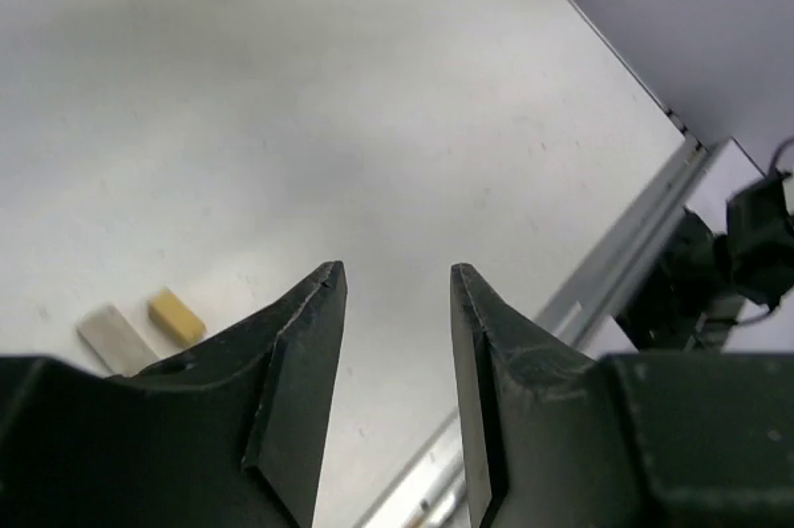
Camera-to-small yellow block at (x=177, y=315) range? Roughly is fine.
0.29 metres

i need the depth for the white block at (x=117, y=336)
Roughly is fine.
0.28 metres

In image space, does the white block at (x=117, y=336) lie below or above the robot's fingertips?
below

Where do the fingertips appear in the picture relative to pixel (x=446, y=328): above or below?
above

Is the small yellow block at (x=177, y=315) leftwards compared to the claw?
yes

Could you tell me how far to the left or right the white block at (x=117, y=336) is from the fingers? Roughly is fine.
left: 0.16 metres

